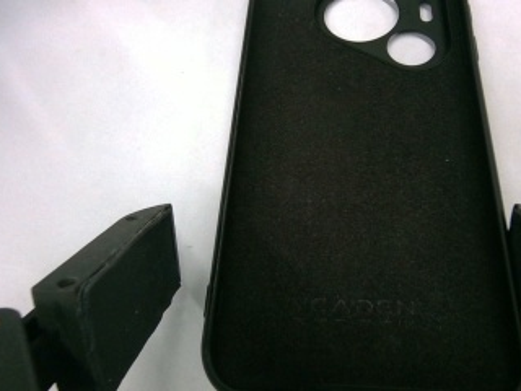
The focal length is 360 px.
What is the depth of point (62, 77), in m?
0.138
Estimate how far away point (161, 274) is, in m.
0.082
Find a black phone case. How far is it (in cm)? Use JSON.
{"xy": [362, 300], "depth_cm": 8.2}
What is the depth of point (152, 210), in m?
0.085
